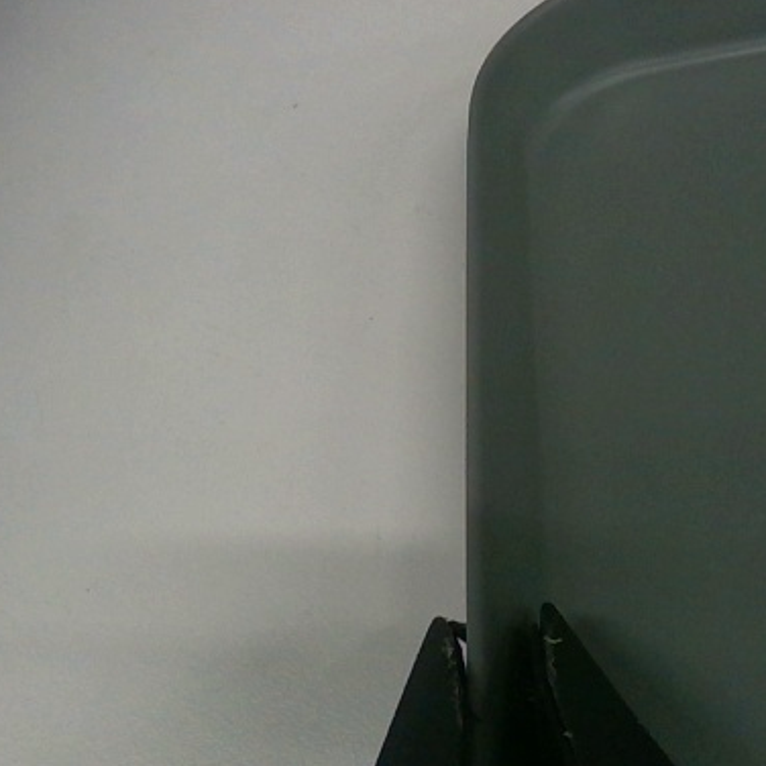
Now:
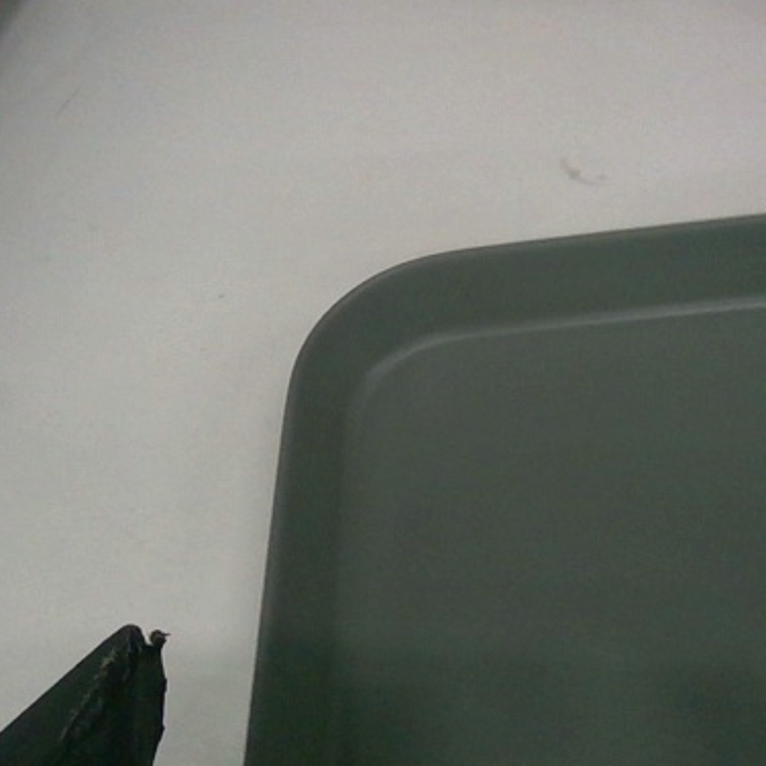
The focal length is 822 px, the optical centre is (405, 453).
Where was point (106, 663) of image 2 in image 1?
on the gripper
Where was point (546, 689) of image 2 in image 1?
[726, 436]
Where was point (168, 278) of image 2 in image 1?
[252, 77]
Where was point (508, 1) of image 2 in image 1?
out of view
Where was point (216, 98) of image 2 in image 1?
out of view
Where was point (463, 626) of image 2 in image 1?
[620, 380]
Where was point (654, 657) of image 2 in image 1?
out of view
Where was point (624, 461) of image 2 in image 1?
out of view
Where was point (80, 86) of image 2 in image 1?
out of view
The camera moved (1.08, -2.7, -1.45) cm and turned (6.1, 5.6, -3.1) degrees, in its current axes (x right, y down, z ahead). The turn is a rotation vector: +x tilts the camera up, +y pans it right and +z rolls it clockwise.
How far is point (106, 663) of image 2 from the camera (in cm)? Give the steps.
In image 1: it moves with the camera, so can't triangulate
Depth by eye ≈ 8.7 cm
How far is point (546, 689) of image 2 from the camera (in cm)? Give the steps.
In image 1: (726, 436)
Lens distortion: small
With the camera's turn undone = (726, 436) rotated by (-6.1, -5.6, 3.1) degrees = (636, 538)
Shift in y = 538 - 689 = -151 px
Pixels from centre = 538 - 453 = 85 px
Depth = (focal length · move down - pixels from centre · move ahead) / shift = (822 · (-2.7) - 85 · (-1.45)) / (-151) = (-2219.4 - (-123.25)) / (-151) = -2096.15 / (-151) = 13.9 cm
